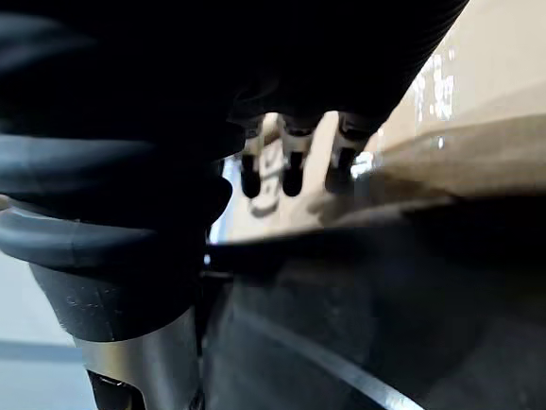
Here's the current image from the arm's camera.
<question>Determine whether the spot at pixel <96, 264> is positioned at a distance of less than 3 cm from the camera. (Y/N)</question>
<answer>N</answer>
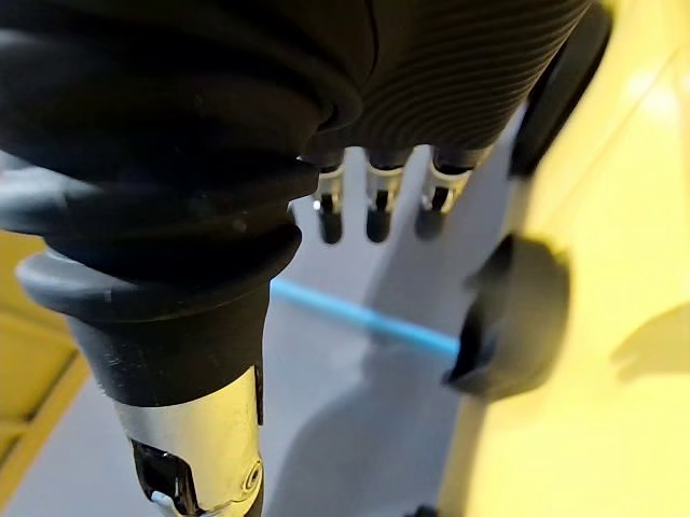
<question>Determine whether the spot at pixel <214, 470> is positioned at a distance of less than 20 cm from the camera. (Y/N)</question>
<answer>Y</answer>
